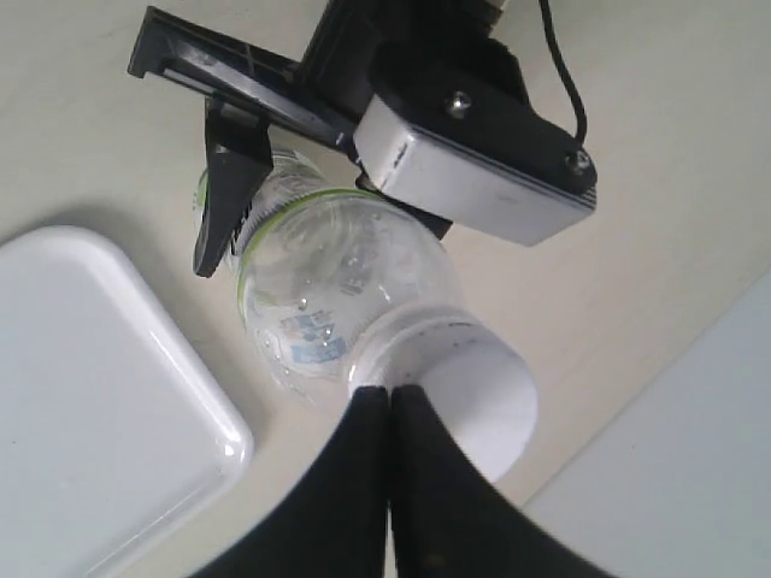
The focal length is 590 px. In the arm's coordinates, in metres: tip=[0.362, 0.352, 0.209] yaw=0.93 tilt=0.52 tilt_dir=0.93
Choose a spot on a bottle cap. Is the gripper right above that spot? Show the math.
Bottle cap: at (464, 385)
Where the gripper would land: (321, 357)
Error right in the picture ~ 0.012 m
Error up in the picture ~ 0.011 m (measured parallel to the ground, though from here the point appears below the landing spot)
Picture right, in the arm's axes = (cos(yaw), sin(yaw)) = (cos(0.93), sin(0.93)) = (0.598, 0.802)
Picture up, in the arm's axes = (-sin(yaw), cos(yaw)) = (-0.802, 0.598)
Move = error right * picture right + error up * picture up = 0.012 * (0.598, 0.802) + 0.011 * (-0.802, 0.598) = (-0.002, 0.016) m
New position = tip + move = (0.362, 0.352) + (-0.002, 0.016) = (0.360, 0.368) m
Distance to move = sqrt((-0.002)**2 + 0.016**2) = 0.016 m
Lined up (within 0.02 m)? 0.016 < 0.02, so yes
